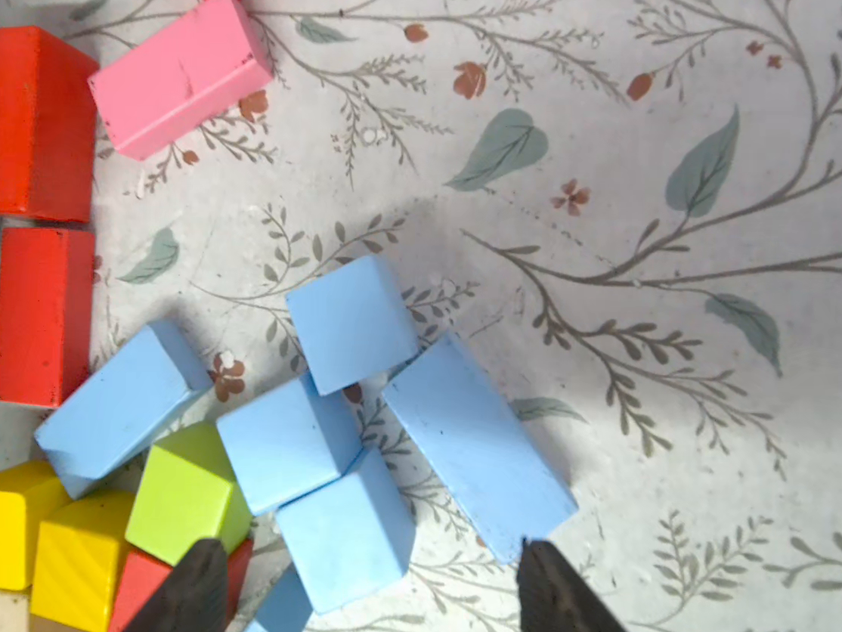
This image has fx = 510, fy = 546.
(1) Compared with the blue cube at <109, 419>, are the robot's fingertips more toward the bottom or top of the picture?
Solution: bottom
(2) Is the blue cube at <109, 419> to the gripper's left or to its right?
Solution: left
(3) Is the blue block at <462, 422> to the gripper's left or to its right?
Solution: right
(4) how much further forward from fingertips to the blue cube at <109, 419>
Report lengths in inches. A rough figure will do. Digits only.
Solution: 3
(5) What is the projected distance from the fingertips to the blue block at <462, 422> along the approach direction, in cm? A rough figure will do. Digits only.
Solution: 6
